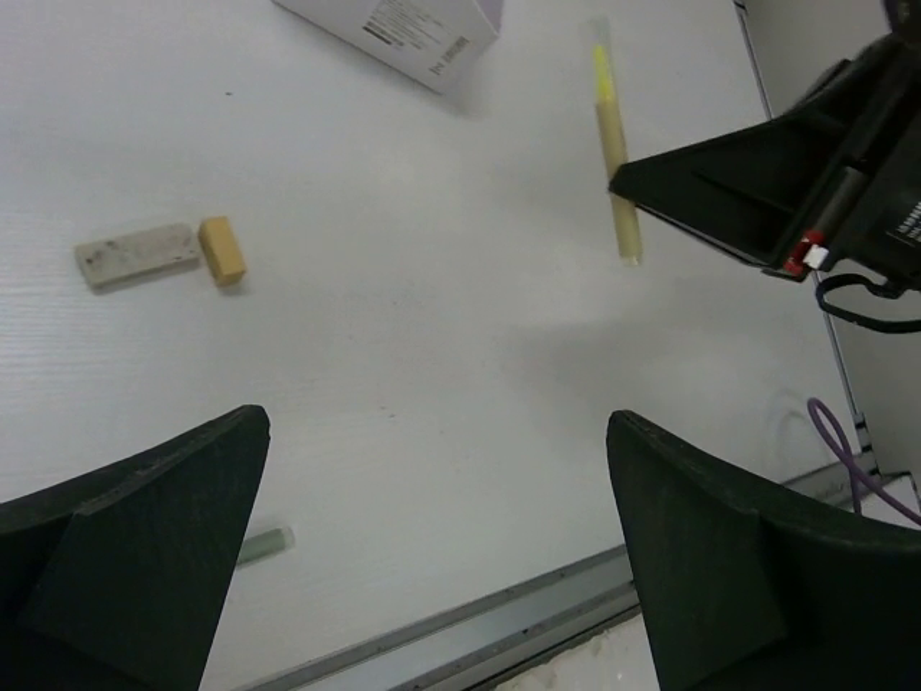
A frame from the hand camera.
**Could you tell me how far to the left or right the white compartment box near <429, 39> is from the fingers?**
1.3 cm left

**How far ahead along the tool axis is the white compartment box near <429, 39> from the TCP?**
32.2 cm

